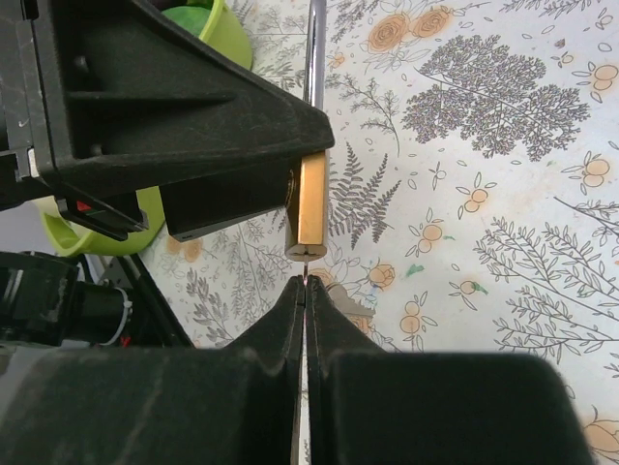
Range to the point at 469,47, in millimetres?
~278 mm

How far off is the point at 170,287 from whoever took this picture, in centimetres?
~40.9 cm

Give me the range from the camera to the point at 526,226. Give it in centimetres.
~21.5 cm

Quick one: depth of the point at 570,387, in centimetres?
~18.0 cm

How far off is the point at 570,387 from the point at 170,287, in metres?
~0.358 m

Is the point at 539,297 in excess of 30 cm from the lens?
no

